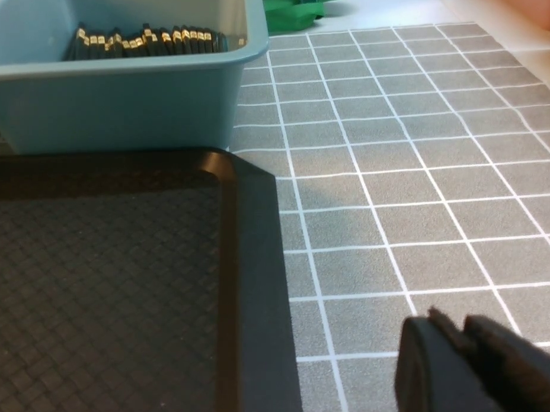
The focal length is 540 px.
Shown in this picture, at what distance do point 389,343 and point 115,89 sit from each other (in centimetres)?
23.6

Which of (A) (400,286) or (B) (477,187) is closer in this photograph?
(A) (400,286)

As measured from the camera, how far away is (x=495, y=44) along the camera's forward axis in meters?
0.59

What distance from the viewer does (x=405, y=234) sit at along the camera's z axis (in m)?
0.35

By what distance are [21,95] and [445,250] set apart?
292 millimetres

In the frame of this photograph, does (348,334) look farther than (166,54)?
No

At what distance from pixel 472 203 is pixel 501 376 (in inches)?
12.02

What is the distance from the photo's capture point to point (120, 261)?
1.075 feet

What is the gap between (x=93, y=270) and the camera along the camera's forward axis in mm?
322

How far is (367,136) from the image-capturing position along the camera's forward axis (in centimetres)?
44.6

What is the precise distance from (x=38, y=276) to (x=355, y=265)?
192mm

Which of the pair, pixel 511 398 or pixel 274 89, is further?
pixel 274 89

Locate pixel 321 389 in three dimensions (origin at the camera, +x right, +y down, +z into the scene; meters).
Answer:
(0.023, 0.090, 0.262)

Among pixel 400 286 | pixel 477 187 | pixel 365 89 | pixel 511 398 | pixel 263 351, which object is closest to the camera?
pixel 511 398

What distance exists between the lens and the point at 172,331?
0.935ft

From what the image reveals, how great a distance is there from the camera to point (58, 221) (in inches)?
14.11

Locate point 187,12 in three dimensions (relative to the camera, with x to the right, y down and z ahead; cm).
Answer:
(-9.6, -21.3, 59.2)

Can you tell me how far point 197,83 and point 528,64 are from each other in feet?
1.18

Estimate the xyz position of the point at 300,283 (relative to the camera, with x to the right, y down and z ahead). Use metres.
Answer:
(0.015, 0.046, 0.318)

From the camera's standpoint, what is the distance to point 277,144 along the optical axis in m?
0.44

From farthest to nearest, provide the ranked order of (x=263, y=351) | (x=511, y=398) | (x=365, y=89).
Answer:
(x=365, y=89) > (x=263, y=351) > (x=511, y=398)

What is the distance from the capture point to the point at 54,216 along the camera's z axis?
0.36 meters

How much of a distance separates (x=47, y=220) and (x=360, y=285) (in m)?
0.21
